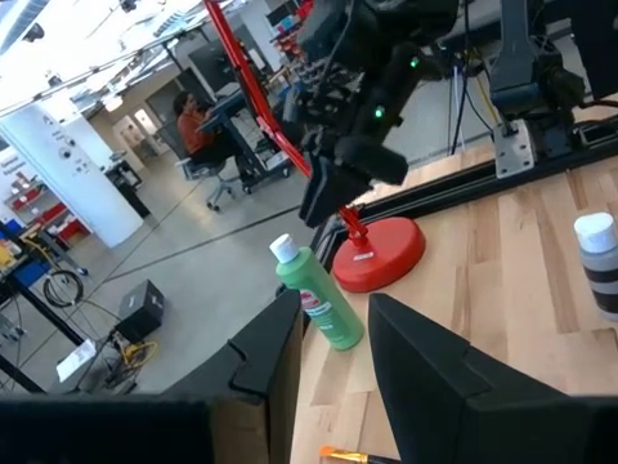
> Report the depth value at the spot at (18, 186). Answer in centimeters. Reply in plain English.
The spot at (18, 186) is at a depth of 502.0 cm.
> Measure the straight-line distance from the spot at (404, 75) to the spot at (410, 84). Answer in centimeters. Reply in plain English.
The distance of the spot at (404, 75) from the spot at (410, 84) is about 1.2 cm.
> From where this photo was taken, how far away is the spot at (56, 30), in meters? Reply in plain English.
Measured from the camera, the spot at (56, 30) is 4.990 m away.
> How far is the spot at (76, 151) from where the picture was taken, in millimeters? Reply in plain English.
The estimated depth of the spot at (76, 151) from the camera is 5092 mm.
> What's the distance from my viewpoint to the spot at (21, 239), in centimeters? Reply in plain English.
The spot at (21, 239) appears at a camera distance of 271.0 cm.
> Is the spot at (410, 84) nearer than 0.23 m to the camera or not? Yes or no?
no
